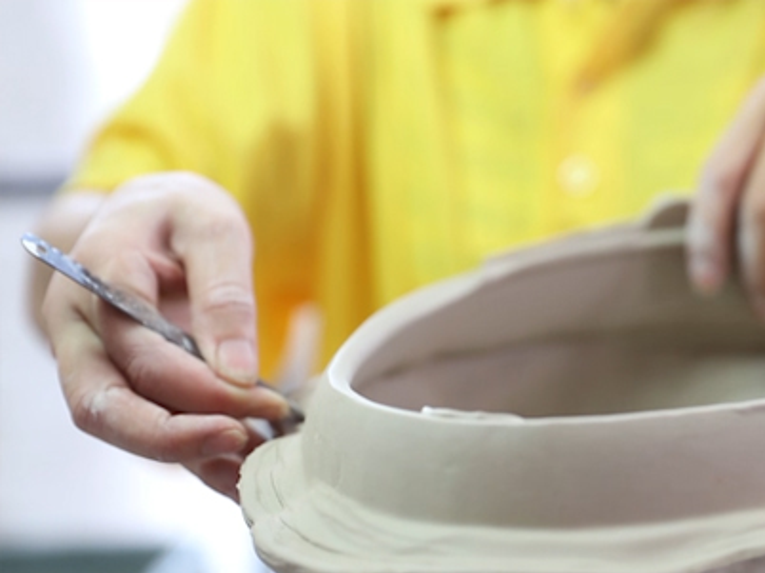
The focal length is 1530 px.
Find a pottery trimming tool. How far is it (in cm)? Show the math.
Pixel: (139, 313)
Opposite edges: (23, 235), (299, 423)
Size in pixels = √((299 - 23)² + (423 - 235)²) = 334 px
Real size ≈ 12.5 cm
Depth = focal length × real size / size in pixels = 1530 × 12.5 / 334 = 57.3 cm
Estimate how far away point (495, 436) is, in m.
0.473
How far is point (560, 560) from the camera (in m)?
0.459
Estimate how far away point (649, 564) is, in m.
0.453
